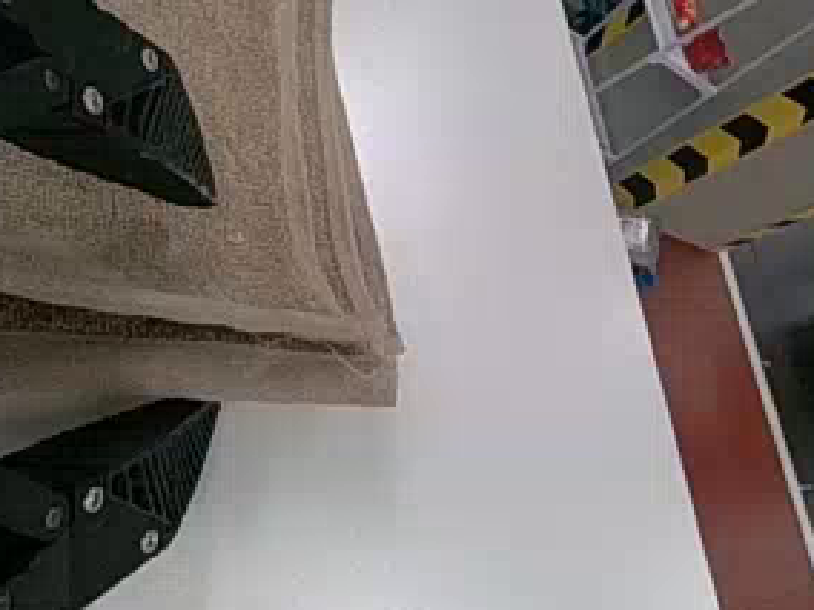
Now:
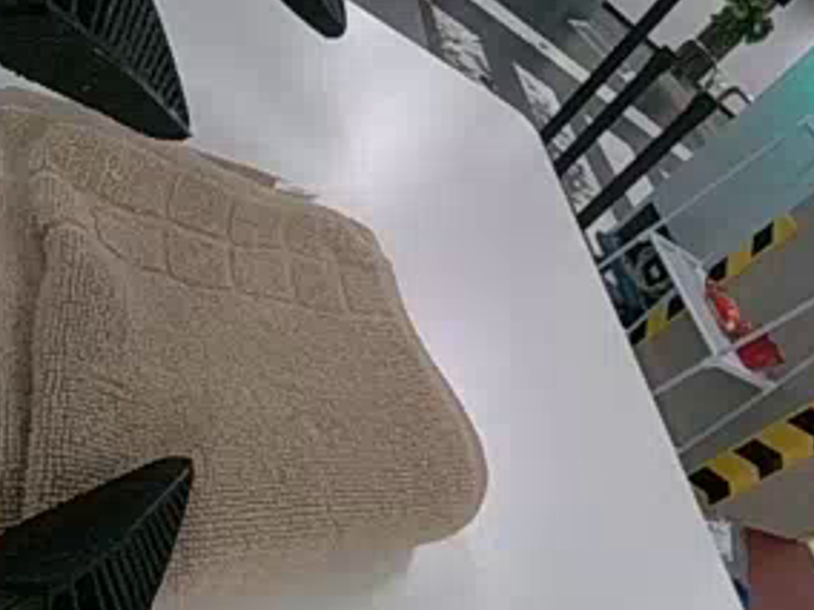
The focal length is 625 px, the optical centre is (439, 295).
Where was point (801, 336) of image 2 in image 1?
[751, 36]
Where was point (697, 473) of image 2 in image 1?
[629, 179]
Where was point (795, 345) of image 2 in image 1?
[743, 45]
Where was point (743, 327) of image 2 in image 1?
[695, 23]
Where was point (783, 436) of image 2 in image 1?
[713, 142]
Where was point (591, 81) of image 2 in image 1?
out of view
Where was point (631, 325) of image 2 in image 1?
[588, 32]
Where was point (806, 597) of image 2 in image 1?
[706, 294]
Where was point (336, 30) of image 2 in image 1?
out of view
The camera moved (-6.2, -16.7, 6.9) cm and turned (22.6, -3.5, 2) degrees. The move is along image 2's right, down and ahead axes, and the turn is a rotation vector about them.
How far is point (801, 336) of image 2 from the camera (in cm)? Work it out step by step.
Match in image 1: (751, 36)
Lens distortion: small
With the camera's turn undone = (751, 36) rotated by (-22.6, 3.5, -2) degrees = (768, 282)
Disparity in y = 282 - 336 = -54 px
Pixels from centre = 282 - 295 = -13 px
Depth = (focal length · move down - pixels from centre · move ahead) / disparity = (625 · (-16.7) - (-13) · 6.9) / (-54) = (-10437.5 - (-89.7)) / (-54) = -10347.8 / (-54) = 191.6 cm
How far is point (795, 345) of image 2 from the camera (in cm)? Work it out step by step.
Match in image 1: (743, 45)
Lens distortion: small
With the camera's turn undone = (743, 45) rotated by (-22.6, 3.5, -2) degrees = (762, 290)
Disparity in y = 290 - 345 = -55 px
Pixels from centre = 290 - 295 = -5 px
Depth = (focal length · move down - pixels from centre · move ahead) / disparity = (625 · (-16.7) - (-5) · 6.9) / (-55) = (-10437.5 - (-34.5)) / (-55) = -10403 / (-55) = 189.1 cm
